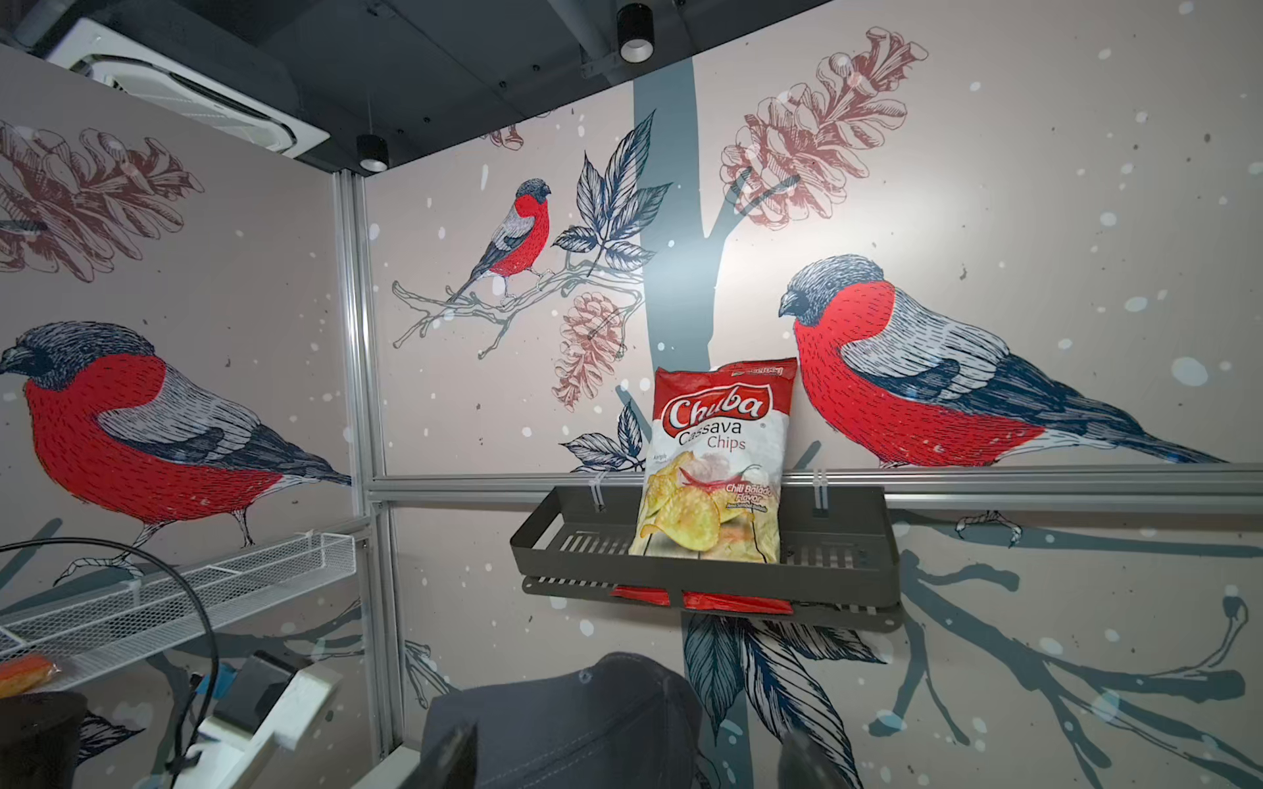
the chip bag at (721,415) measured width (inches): 6
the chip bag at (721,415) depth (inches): 20
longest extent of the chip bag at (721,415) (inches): 9
